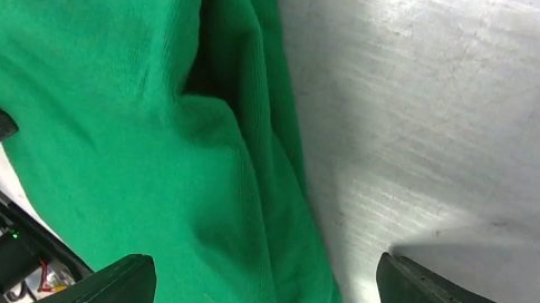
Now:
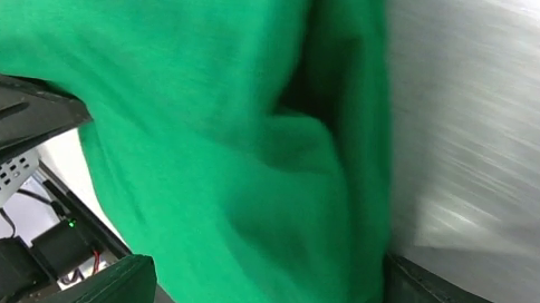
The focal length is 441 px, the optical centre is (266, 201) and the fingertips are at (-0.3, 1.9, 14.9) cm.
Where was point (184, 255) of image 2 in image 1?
[129, 247]
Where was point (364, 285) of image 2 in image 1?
[284, 252]
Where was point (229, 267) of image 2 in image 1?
[170, 251]
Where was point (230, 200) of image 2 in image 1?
[163, 184]
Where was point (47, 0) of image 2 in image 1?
out of view
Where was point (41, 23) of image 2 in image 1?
out of view
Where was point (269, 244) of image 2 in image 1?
[204, 222]
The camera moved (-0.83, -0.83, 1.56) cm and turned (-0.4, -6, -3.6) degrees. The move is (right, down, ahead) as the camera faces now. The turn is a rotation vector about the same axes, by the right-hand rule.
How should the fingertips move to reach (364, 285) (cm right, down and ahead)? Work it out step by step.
Same point in image 1: (284, 252)
Lens distortion: small
With the camera's turn undone = (284, 252) rotated by (0.4, 6, 3.6) degrees = (327, 252)
Disparity in x = 327 - 364 = -37 px
Pixels from centre = 327 - 266 = 61 px
Depth = (focal length * move right - pixels from centre * move ahead) / disparity = (441 * (-0.83) - 61 * 1.56) / (-37) = (-366.03 - 95.16) / (-37) = -461.19 / (-37) = 12.5 cm
Right of the camera = (x - centre x) * depth / focal length = (364 - 266) * 12.5 / 441 = 2.8 cm
Down from the camera = (y - centre y) * depth / focal length = (285 - 201) * 12.5 / 441 = 2.4 cm
Offset = (right, down, depth) - fingertips = (2.8, 2.4, 12.5) - (-0.3, 1.9, 14.9) = (3.1, 0.5, -2.4) cm
Between the fingers? maybe
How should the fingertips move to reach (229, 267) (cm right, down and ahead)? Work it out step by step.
Same point in image 1: (170, 251)
Lens distortion: small
With the camera's turn undone = (170, 251) rotated by (0.4, 6, 3.6) degrees = (215, 242)
Disparity in y = 242 - 267 = -25 px
Pixels from centre = 242 - 201 = 41 px
Depth = (focal length * move down - pixels from centre * move ahead) / disparity = (441 * (-0.83) - 41 * 1.56) / (-25) = (-366.03 - 63.96) / (-25) = -429.99 / (-25) = 17.2 cm
Right of the camera = (x - centre x) * depth / focal length = (229 - 266) * 17.2 / 441 = -1.4 cm
Down from the camera = (y - centre y) * depth / focal length = (267 - 201) * 17.2 / 441 = 2.6 cm
Offset = (right, down, depth) - fingertips = (-1.4, 2.6, 17.2) - (-0.3, 1.9, 14.9) = (-1.1, 0.7, 2.3) cm
Between the fingers? no
